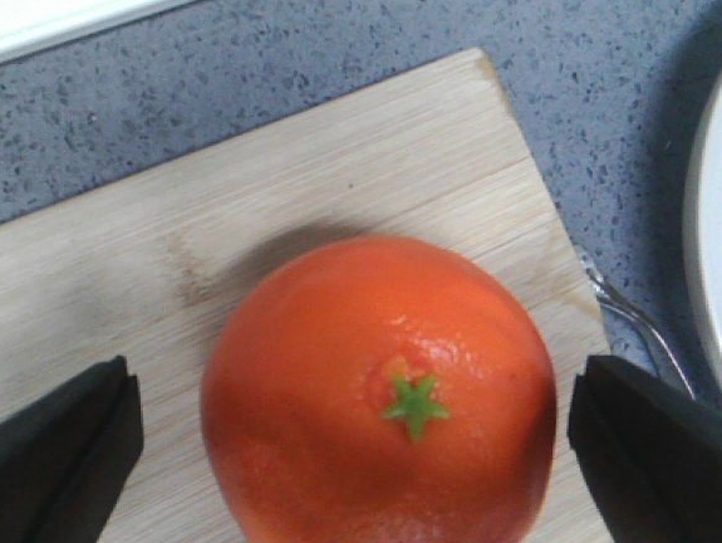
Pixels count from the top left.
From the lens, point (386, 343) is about 10.5 centimeters away.
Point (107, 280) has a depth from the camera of 14.7 centimeters.
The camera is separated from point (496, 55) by 18.8 centimeters.
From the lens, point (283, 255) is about 15.5 centimeters away.
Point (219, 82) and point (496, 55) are 8.4 centimeters apart.
